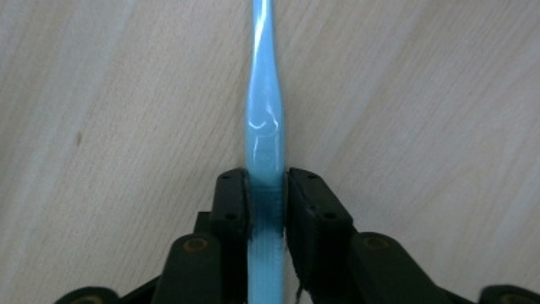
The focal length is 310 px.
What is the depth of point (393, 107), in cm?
10.9
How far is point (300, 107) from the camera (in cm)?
10.8
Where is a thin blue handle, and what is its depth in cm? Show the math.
Pixel: (264, 130)
Opposite edges: (248, 172), (282, 172)
Size in the image = 282 - 248 = 34 px
Actual size ≈ 1.0 cm
Depth = focal length * actual size / size in the image = 310 * 1.0 / 34 = 9.1 cm
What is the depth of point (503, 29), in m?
0.105
